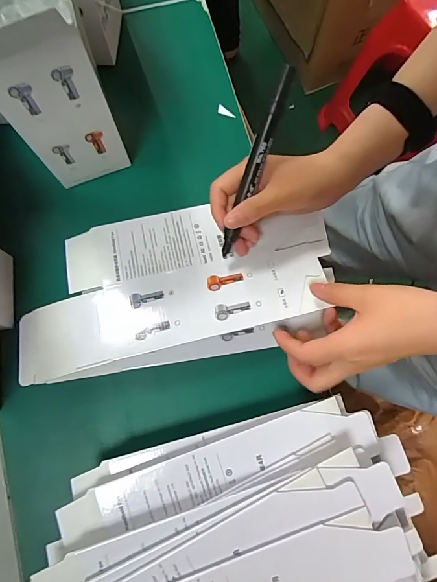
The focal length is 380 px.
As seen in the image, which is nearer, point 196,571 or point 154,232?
point 196,571

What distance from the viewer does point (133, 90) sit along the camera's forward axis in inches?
15.94

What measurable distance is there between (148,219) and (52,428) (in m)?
0.213

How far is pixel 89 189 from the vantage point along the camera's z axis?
1.268 feet

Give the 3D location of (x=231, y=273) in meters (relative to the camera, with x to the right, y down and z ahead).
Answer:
(0.012, -0.016, 0.343)

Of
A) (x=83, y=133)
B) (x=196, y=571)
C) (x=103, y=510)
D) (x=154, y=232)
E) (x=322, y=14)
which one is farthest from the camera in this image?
(x=322, y=14)

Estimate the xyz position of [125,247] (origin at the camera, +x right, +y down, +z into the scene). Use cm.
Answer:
(-8.9, -4.2, 35.9)

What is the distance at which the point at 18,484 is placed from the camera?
32.8cm

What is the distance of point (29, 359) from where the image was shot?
325 mm

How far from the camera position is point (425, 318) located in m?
0.253

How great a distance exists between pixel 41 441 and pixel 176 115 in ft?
1.151

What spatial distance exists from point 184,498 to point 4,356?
0.678 ft

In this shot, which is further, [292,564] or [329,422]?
[329,422]

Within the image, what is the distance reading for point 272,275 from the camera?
13.38 inches

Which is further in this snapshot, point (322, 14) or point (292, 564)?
point (322, 14)

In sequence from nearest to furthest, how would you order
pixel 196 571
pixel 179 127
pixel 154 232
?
pixel 196 571 → pixel 154 232 → pixel 179 127

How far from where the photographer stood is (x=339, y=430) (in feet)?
0.957

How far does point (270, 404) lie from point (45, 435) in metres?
0.205

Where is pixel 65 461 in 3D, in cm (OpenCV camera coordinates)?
(-13.5, 15.0, 33.3)

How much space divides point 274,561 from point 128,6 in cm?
54.0

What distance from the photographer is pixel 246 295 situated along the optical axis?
1.089ft

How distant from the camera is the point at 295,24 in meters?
1.087

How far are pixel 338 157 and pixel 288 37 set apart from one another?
1079 mm
